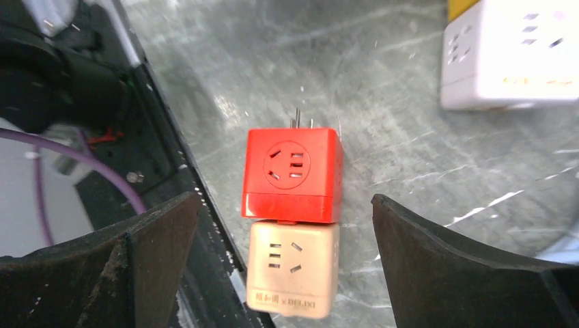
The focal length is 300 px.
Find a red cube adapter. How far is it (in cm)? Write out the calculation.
Position in the image: (294, 160)
Edges: (290, 222), (295, 128)
Span in pixels = sqrt((295 - 290)**2 + (222 - 128)**2) = 94 px
Real span ~ 5.9 cm
Distance = focal length * real span / span in pixels = 300 * 5.9 / 94 = 18.8 cm
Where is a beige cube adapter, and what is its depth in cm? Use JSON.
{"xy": [292, 269], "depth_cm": 18.8}
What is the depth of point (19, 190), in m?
0.33
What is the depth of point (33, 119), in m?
0.21
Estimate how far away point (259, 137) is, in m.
0.20
